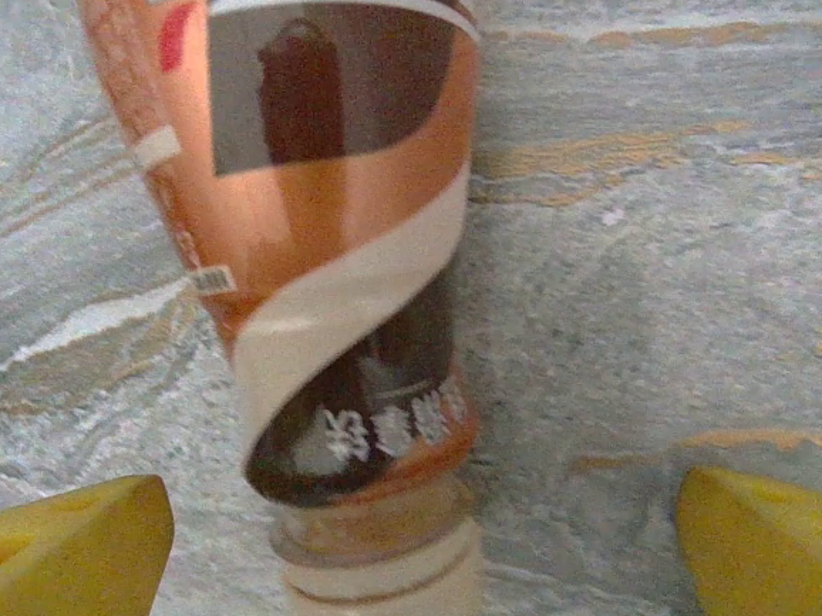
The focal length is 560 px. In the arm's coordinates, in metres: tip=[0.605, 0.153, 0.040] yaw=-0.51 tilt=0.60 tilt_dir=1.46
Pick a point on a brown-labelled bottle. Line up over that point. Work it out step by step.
Brown-labelled bottle: pixel (332, 205)
Where the gripper would land: (424, 499)
Gap right in the picture: about -0.002 m
Gap up in the picture: about 0.042 m
Picture right, in the arm's axes = (cos(yaw), sin(yaw)) = (cos(-0.51), sin(-0.51)) = (0.873, -0.488)
Picture up, in the arm's axes = (-sin(yaw), cos(yaw)) = (0.488, 0.873)
Move = gap right * picture right + gap up * picture up = -0.002 * (0.873, -0.488) + 0.042 * (0.488, 0.873) = (0.019, 0.038) m
New position = tip + move = (0.605, 0.153) + (0.019, 0.038) = (0.624, 0.191) m
Distance to move = sqrt(0.019^2 + 0.038^2) = 0.042 m
Lined up already (within 0.02 m)? 0.042 >= 0.02, so no
